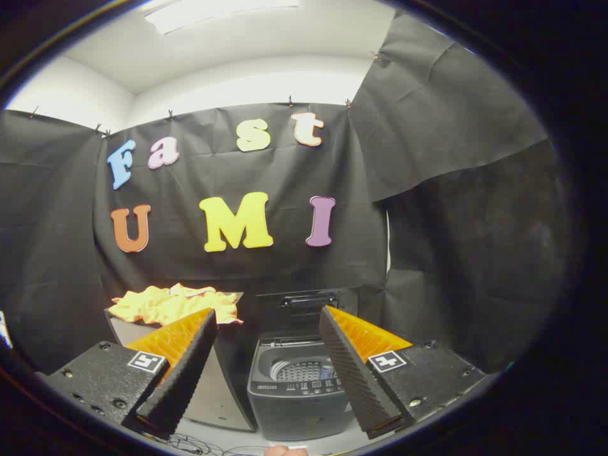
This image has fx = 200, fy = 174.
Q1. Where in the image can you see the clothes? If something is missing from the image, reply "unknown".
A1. 173,304

